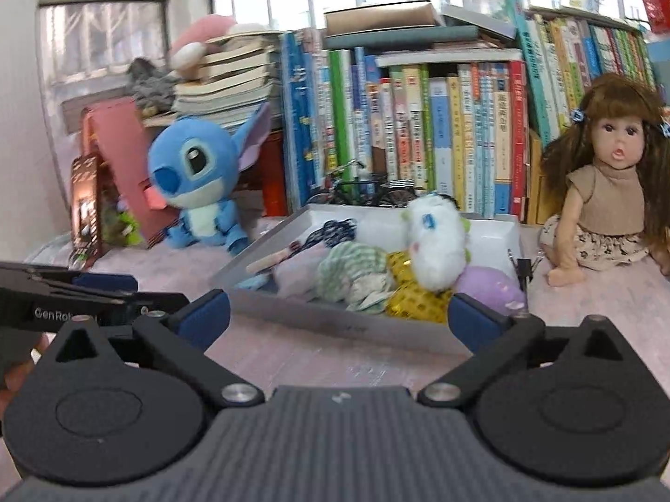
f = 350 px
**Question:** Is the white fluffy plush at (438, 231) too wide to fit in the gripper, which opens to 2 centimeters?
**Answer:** yep

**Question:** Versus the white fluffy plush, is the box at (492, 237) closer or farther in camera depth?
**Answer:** farther

